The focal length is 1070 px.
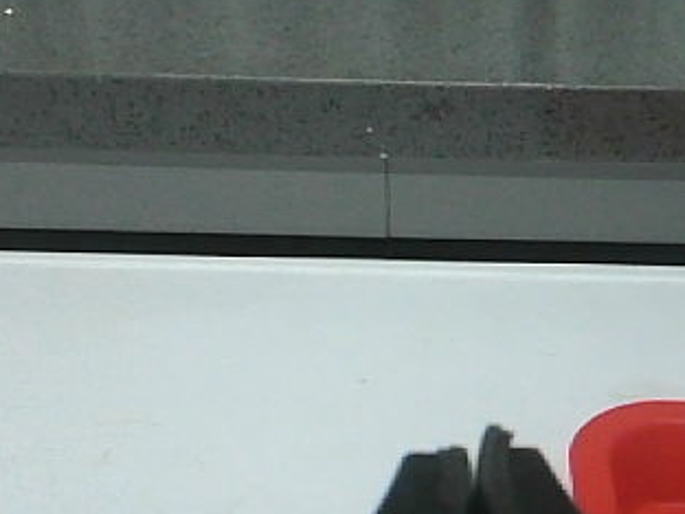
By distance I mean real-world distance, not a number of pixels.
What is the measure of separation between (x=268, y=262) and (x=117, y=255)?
0.081m

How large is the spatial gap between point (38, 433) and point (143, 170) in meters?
0.177

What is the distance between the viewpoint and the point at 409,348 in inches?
19.30

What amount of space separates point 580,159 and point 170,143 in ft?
0.675

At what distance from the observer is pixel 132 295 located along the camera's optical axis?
546 mm

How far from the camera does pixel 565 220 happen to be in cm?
56.1

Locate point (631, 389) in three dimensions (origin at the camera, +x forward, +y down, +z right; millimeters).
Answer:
(450, 57, 123)

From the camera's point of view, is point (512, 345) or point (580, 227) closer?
point (512, 345)

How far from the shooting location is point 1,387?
1.566 feet

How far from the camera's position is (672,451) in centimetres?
37.6

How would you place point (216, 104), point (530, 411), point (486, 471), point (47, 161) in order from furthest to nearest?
point (47, 161) → point (216, 104) → point (530, 411) → point (486, 471)

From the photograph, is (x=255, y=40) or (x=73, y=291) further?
(x=255, y=40)

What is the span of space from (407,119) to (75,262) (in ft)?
0.621

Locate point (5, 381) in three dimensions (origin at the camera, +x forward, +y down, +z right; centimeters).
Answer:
(48.2, 5.3, -14.3)

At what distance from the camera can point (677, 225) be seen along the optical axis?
0.554m

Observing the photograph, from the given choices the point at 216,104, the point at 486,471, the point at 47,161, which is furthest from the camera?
the point at 47,161

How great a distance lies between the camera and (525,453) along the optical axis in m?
0.115

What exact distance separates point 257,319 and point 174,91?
0.120 m

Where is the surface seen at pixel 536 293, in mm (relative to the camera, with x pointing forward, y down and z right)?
(530, 18, 97)

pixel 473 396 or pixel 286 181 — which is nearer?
pixel 473 396

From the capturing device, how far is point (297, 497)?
400 millimetres

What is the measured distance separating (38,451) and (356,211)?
0.211m

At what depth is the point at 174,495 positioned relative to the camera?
406 millimetres
